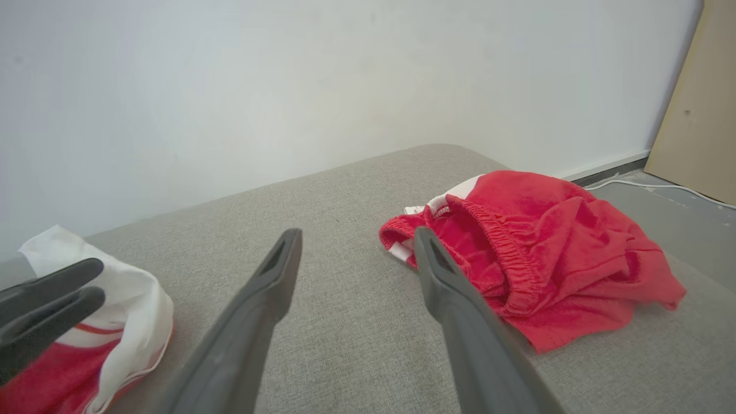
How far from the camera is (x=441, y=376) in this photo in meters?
0.159

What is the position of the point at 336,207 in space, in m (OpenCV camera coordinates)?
(-0.034, 0.003, 0.314)

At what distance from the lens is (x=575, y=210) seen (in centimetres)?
18.6

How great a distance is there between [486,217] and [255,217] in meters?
0.245

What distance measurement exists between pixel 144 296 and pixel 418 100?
21.01 inches

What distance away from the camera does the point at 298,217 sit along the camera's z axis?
0.310 metres

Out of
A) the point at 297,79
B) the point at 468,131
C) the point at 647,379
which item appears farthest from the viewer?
the point at 468,131

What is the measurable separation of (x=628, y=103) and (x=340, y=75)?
0.787 meters

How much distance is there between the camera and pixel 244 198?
0.382 m

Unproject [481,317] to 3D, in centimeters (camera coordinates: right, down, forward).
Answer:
(2.9, 2.9, 7.2)

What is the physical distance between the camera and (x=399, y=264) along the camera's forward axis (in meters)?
0.229

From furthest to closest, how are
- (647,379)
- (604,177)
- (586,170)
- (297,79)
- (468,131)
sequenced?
(604,177)
(586,170)
(468,131)
(297,79)
(647,379)

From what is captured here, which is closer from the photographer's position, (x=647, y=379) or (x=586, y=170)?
(x=647, y=379)

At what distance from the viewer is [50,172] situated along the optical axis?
1.461 ft

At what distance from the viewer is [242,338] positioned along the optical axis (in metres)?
0.063

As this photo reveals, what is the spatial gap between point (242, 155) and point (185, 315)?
14.53 inches

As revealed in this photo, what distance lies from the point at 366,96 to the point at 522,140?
413mm

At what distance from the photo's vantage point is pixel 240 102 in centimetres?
48.1

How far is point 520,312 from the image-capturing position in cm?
16.1

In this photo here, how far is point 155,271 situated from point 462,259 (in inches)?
10.70

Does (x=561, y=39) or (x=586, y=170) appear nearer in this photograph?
(x=561, y=39)

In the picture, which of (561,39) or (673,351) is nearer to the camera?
(673,351)

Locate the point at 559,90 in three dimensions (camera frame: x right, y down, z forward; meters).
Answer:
(0.452, -0.269, 0.651)
